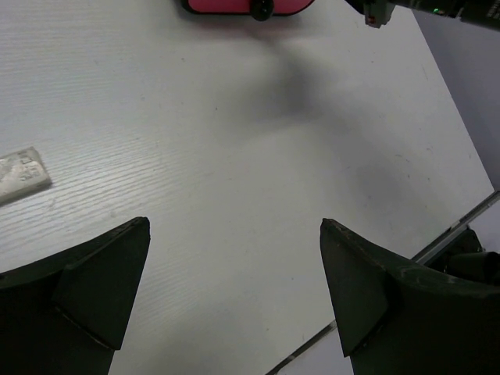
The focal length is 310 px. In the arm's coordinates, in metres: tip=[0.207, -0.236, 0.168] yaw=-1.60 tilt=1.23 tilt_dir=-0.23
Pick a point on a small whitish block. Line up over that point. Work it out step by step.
Small whitish block: pixel (23, 173)
Where the gripper would land: (156, 251)
Offset right in the picture ≈ -0.111 m
Offset up in the picture ≈ 0.053 m
Picture right, in the arm's axes = (cos(yaw), sin(yaw)) = (cos(-1.60), sin(-1.60)) = (-0.029, -1.000)
Picture up, in the arm's axes = (-sin(yaw), cos(yaw)) = (1.000, -0.029)
Move = offset right × picture right + offset up × picture up = -0.111 × (-0.029, -1.000) + 0.053 × (1.000, -0.029) = (0.056, 0.109) m
Goal = tip + move = (0.207, -0.236) + (0.056, 0.109) = (0.263, -0.127) m
Length of the move = √(0.056² + 0.109²) = 0.123 m
Lined up to begin with (within 0.02 m)? 0.123 ≥ 0.02, so no
